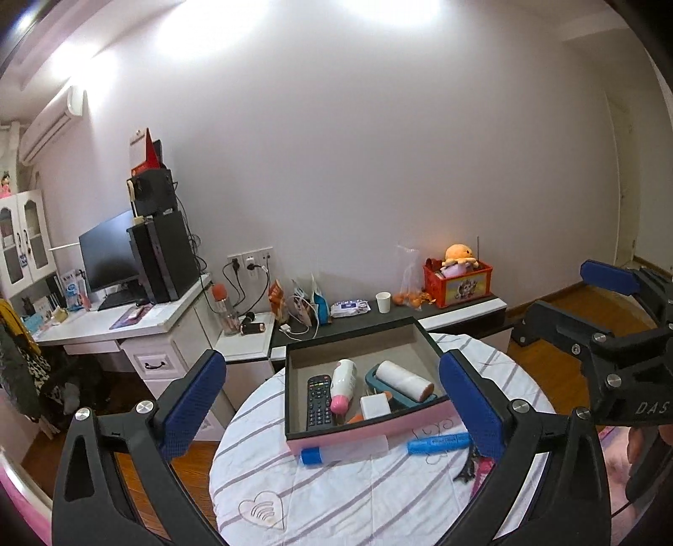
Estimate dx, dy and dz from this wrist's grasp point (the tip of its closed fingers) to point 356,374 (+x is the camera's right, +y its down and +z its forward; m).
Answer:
(0.053, 0.155, 0.346)

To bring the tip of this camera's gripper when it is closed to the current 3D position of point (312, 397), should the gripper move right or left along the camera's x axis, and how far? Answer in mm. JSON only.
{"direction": "left", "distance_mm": 29}

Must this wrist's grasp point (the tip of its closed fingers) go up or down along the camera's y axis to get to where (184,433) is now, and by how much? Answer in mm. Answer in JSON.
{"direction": "down", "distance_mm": 20}

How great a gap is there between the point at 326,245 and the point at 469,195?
32.45 inches

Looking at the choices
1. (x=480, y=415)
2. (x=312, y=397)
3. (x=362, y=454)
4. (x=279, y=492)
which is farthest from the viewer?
(x=312, y=397)

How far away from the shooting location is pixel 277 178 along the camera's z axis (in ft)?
3.78

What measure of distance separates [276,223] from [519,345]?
1605mm

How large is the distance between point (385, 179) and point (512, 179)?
0.82 m

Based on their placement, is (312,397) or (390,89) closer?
(312,397)

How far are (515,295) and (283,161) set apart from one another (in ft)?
5.44

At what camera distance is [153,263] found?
0.91 metres

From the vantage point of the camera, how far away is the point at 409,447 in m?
0.30

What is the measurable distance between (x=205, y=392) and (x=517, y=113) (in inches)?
73.50

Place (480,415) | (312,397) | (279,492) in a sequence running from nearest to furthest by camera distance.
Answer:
(480,415), (279,492), (312,397)

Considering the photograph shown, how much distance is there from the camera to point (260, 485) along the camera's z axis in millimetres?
269

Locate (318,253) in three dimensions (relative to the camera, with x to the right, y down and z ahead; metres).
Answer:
(-0.056, -0.115, 1.288)

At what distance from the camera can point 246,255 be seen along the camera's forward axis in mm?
1266

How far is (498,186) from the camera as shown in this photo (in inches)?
46.96

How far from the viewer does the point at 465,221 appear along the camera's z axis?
1254 millimetres

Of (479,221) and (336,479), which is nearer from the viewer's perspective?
(336,479)

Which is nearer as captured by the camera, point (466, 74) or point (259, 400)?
point (259, 400)

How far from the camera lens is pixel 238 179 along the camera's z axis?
113.8cm

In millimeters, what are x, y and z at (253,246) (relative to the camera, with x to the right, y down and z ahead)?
(-384, -150, 1260)

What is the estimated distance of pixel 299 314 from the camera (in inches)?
50.11

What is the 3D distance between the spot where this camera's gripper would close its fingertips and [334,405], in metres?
0.29

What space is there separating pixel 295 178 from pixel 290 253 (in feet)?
1.21

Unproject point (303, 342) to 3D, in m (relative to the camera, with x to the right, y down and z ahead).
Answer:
(-0.055, 0.137, 0.522)
